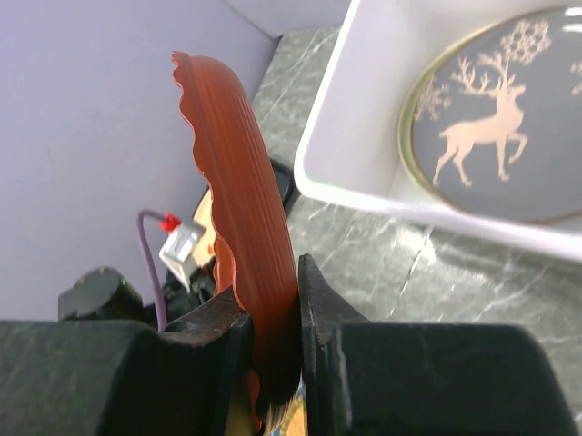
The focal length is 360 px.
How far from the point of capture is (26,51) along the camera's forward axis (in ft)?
1.84

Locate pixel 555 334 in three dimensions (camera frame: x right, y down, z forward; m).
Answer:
(0.230, 0.106, 0.316)

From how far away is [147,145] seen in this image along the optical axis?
715mm

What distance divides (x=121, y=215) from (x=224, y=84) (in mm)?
700

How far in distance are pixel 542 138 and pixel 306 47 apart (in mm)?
500

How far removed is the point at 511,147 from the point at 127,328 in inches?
15.15

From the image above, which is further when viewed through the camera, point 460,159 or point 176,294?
point 176,294

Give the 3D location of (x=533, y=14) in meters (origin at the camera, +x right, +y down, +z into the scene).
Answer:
(0.232, -0.199, 0.349)

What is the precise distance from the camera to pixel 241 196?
10.1 cm

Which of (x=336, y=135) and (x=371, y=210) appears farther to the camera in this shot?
(x=336, y=135)

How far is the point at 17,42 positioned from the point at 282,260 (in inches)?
26.81

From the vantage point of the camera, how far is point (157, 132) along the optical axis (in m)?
0.72

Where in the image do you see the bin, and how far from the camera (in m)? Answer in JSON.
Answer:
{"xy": [350, 119], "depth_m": 0.390}

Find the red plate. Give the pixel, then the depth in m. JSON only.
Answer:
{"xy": [242, 210], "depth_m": 0.101}

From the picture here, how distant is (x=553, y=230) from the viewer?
311 mm

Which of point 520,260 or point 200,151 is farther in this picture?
point 520,260

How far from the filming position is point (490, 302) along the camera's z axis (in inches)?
14.11

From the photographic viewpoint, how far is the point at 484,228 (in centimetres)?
22.1

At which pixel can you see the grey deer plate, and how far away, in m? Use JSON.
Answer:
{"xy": [500, 127], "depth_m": 0.350}

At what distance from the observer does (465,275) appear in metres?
0.38
